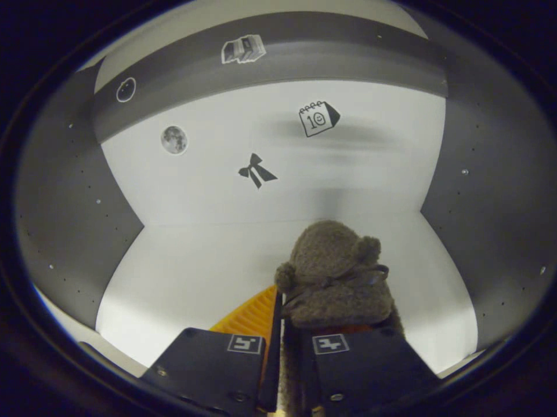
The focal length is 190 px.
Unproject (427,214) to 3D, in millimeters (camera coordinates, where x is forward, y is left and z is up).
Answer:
(207, -220, -9)

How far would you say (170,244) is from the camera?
10.19 inches

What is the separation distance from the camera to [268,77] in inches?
5.67

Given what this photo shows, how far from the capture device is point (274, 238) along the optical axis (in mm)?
248

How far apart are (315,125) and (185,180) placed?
0.184 m

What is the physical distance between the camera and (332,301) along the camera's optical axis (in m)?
0.085

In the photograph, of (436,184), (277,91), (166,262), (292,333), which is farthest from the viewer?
(166,262)

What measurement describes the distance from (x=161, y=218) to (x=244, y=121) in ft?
0.765

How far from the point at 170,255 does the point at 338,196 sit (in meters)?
0.266

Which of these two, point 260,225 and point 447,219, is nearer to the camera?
point 447,219

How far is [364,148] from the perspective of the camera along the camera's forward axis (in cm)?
18.9

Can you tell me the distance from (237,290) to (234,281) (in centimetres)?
1.5

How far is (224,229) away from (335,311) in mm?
228

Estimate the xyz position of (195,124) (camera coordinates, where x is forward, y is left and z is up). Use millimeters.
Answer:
(179, 98, 112)

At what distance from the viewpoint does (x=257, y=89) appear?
0.154 m

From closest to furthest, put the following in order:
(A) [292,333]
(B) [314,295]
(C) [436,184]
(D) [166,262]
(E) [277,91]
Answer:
(A) [292,333] < (B) [314,295] < (E) [277,91] < (C) [436,184] < (D) [166,262]

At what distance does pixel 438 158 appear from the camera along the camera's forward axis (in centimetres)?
17.3

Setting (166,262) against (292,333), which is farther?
(166,262)

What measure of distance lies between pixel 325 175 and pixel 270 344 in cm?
20.4

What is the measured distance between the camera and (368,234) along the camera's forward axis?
22.7 cm

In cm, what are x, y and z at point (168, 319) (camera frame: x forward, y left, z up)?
(14.8, 13.2, -14.5)

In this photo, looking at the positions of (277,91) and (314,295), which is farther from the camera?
(277,91)

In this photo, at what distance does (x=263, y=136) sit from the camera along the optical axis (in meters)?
0.190
